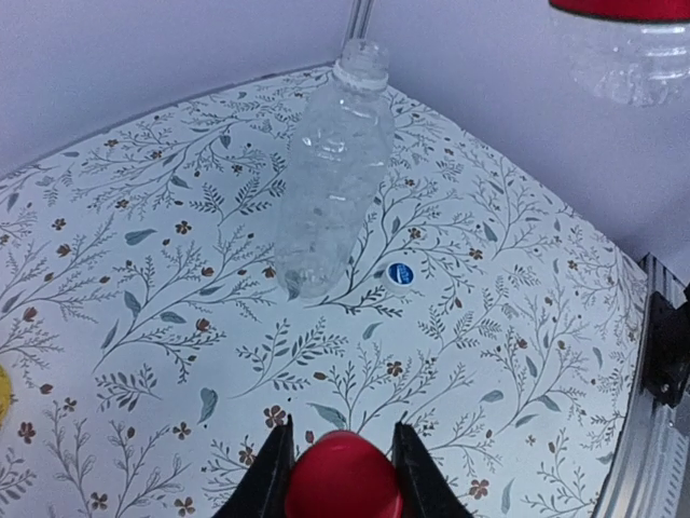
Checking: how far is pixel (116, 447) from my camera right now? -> 20.1 cm
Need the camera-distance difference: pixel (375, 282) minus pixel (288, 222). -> 7.9 cm
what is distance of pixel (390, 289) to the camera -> 33.7 cm
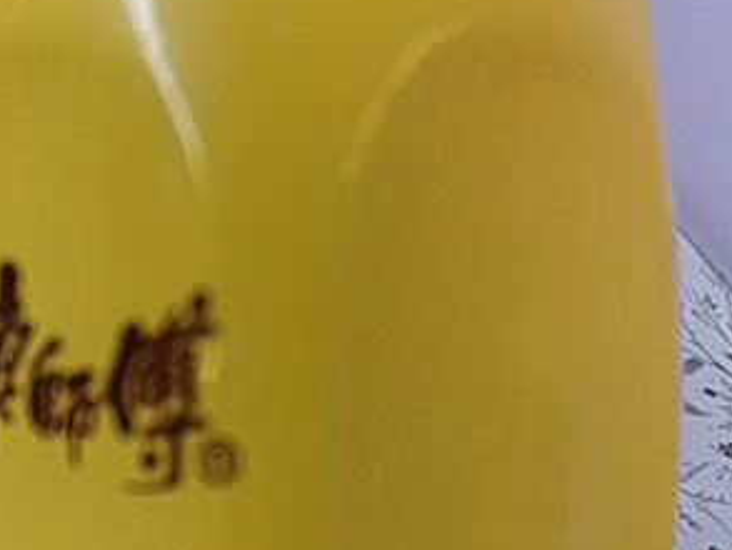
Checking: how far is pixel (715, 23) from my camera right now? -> 64.3 cm
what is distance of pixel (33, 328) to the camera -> 4.7 cm
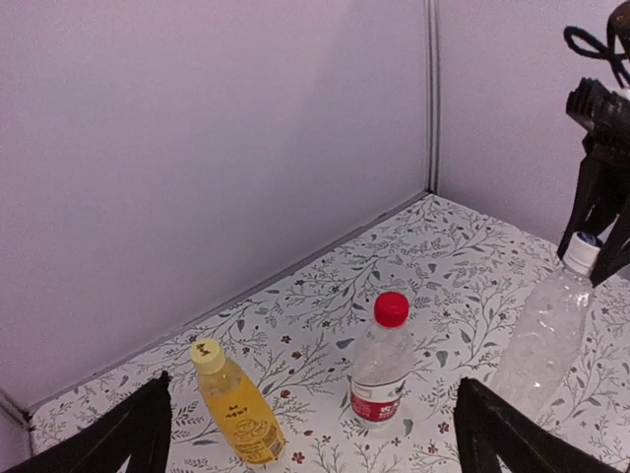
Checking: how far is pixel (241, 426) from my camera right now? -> 30.3 cm
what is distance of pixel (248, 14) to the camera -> 46.9 cm
